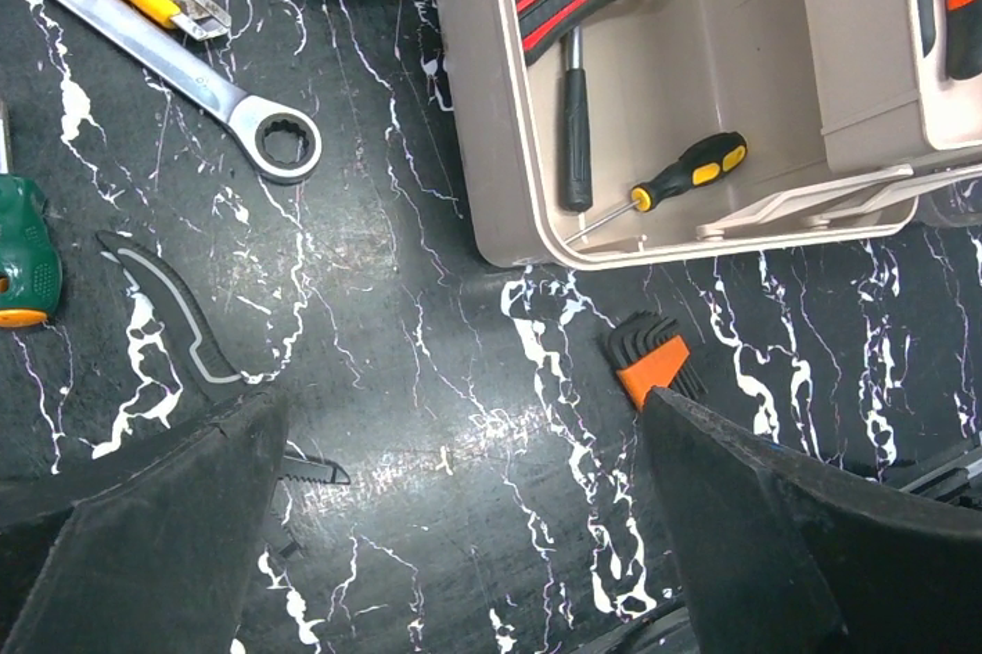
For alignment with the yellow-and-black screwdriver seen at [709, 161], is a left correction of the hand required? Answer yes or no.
No.
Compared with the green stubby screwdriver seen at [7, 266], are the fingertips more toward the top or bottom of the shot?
Bottom.
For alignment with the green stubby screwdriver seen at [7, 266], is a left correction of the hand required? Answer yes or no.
Yes.
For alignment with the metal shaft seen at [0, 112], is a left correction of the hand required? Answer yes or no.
Yes.
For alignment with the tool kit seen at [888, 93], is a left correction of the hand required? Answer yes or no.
No.
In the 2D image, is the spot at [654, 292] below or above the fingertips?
Above.
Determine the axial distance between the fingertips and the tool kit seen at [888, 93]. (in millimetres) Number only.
138
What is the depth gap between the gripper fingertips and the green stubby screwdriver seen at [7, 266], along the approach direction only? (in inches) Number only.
3.3
